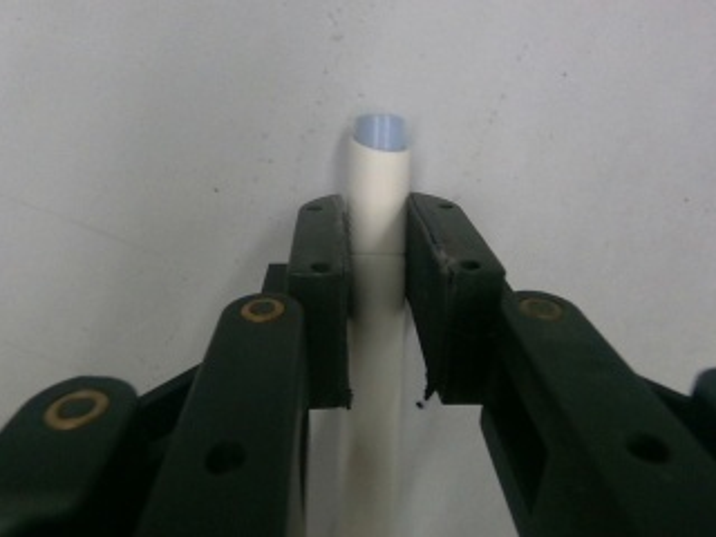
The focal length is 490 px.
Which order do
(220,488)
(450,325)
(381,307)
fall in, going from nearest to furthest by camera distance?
(220,488) → (450,325) → (381,307)

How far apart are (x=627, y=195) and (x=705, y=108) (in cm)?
2.7

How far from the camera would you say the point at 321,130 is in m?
0.108

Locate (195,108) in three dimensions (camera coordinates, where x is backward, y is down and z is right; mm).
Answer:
(-107, -35, -36)

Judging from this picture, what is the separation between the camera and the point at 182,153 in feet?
0.351

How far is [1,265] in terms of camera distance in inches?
4.19

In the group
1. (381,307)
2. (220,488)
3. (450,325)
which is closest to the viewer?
(220,488)

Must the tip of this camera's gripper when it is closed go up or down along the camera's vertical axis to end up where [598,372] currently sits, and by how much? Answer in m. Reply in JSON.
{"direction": "down", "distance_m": 0.018}

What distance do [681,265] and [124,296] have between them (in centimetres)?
12.7

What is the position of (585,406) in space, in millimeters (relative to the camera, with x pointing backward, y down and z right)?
(-57, 16, 26)

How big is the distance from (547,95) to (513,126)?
1.0 centimetres

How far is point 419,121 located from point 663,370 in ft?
0.264

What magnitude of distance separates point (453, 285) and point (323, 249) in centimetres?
2.3

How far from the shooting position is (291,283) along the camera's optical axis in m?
0.076

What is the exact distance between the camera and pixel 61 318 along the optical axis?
107mm

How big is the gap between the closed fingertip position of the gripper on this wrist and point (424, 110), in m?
0.033

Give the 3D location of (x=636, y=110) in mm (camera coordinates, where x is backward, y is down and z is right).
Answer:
(-111, -36, 63)

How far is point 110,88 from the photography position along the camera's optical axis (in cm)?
10.6

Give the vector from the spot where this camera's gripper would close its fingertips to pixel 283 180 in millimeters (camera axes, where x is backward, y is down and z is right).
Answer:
(0, -15, -20)

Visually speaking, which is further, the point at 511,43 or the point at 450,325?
the point at 511,43

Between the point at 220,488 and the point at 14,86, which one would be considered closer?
the point at 220,488

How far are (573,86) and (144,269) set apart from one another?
105mm

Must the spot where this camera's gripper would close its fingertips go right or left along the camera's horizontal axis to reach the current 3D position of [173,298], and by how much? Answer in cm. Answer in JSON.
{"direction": "left", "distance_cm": 4.4}

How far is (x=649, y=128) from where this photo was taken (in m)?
0.111

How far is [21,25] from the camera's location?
10.4cm

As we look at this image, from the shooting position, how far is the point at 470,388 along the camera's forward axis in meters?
0.083
